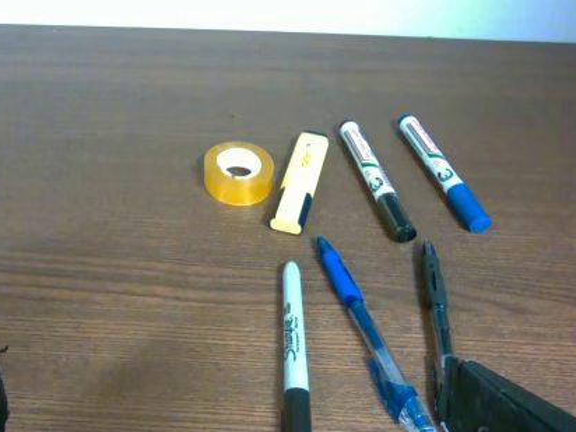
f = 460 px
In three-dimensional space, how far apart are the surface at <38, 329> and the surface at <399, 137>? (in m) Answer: I'd say 0.332 metres.
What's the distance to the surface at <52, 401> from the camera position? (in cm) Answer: It's 21.5 centimetres away.
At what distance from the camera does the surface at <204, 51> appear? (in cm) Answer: 52.1 centimetres.
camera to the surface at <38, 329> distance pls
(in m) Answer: About 0.242 metres from the camera.
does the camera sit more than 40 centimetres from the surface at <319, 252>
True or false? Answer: false
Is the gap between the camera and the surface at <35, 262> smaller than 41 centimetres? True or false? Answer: true
